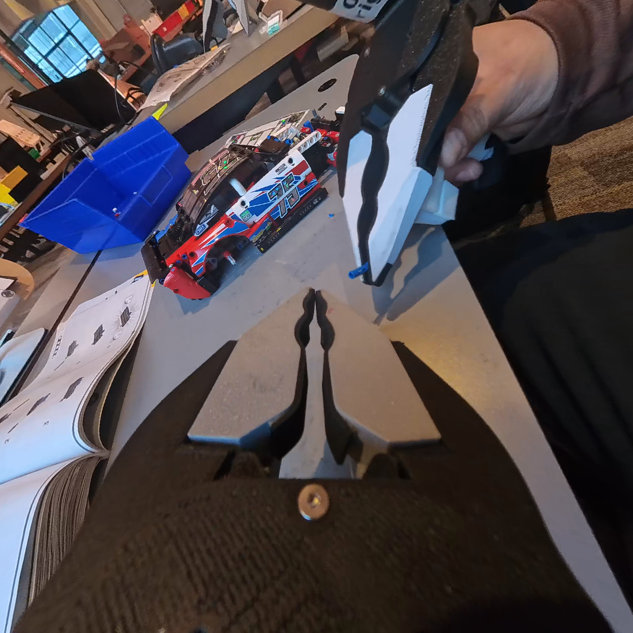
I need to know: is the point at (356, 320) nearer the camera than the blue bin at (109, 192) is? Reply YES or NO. YES.
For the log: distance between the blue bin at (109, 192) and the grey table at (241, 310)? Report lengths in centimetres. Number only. 64.3
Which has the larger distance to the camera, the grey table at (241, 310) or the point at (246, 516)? grey table at (241, 310)
